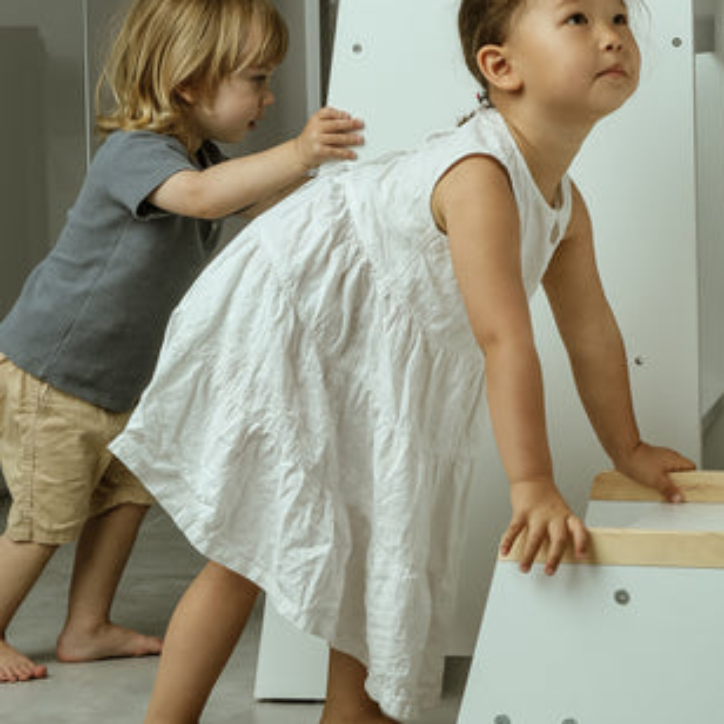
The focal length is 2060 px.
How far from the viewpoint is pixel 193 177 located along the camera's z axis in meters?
1.95

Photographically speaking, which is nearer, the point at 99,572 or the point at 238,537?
the point at 238,537

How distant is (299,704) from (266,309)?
0.42 m

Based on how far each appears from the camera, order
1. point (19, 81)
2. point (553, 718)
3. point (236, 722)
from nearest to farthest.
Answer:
point (553, 718) < point (236, 722) < point (19, 81)

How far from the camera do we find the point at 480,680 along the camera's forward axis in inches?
62.2

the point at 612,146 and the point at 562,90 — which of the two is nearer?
the point at 562,90

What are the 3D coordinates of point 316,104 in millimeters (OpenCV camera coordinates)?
(-90, -503, 4025)

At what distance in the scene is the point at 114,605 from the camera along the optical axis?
2322 millimetres

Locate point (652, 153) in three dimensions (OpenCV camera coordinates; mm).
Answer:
(275, -197, 1935)

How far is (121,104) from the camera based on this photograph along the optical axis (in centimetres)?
207

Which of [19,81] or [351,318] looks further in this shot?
[19,81]

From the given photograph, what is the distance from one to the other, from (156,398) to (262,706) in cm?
35

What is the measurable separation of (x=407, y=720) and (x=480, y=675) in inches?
9.6

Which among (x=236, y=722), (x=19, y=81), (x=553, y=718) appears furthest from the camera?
(x=19, y=81)

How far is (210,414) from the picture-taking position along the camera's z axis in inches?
67.5

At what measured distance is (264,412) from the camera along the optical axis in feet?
5.53

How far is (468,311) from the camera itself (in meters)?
1.62

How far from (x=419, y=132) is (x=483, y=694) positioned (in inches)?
24.3

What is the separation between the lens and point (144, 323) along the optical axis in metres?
2.10

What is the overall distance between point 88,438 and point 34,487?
0.07 meters

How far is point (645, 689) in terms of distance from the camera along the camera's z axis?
155 centimetres

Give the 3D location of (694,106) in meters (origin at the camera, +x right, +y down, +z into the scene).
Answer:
(0.31, -0.24, 1.91)

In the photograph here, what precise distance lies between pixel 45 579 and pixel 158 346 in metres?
0.43
